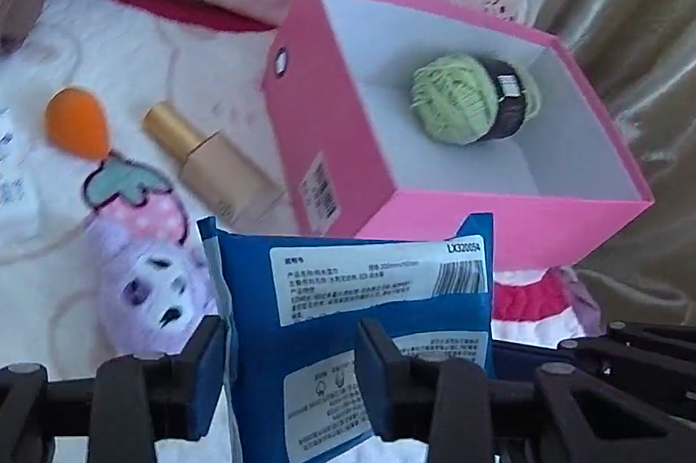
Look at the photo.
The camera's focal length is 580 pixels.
Query: After img = np.fliplr(img), which side of the bottle at pixel <220, 176> is the orange sponge at pixel <75, 117> on, left or right?
Result: Right.
Query: If a flash went off at the camera, which object would its light reach first, the blue pack at pixel <292, 298> or the orange sponge at pixel <75, 117>?
Result: The blue pack.
Query: If the photo were rotated 180 degrees, which side would the pink box at pixel <588, 169> end up on, left or right?
Result: Left.
Query: If the orange sponge at pixel <75, 117> rolls and bumps the bottle at pixel <220, 176>, does the bottle at pixel <220, 176> get pushed left or right as the camera sees it?
Result: Right.
